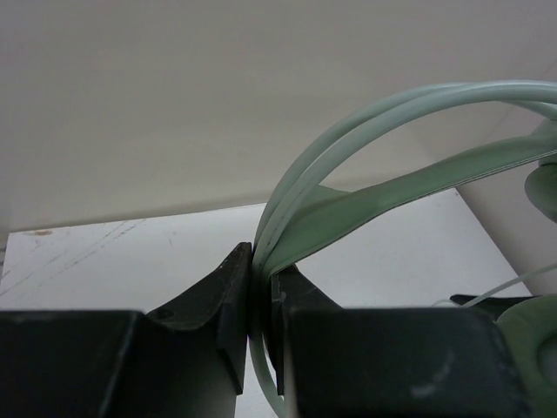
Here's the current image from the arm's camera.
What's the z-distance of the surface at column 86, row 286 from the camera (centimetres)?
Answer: Roughly 61.1 cm.
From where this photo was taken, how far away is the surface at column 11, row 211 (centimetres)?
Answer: Roughly 60.3 cm.
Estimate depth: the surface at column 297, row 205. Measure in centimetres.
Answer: Roughly 12.0 cm.
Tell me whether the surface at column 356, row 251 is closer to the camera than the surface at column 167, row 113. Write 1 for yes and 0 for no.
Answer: 0
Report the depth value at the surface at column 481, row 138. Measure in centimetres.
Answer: Roughly 89.4 cm.
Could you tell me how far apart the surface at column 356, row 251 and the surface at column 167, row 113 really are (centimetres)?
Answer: Roughly 49.4 cm.
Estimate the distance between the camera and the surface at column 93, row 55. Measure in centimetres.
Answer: Roughly 43.6 cm.
